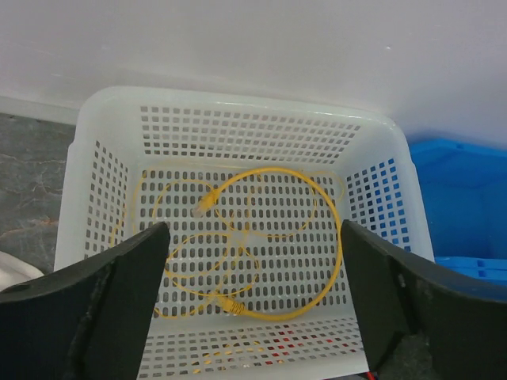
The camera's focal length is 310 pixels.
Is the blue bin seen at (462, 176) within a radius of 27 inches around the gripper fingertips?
yes
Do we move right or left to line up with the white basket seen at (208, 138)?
left
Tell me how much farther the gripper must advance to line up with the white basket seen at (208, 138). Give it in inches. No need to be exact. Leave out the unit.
8
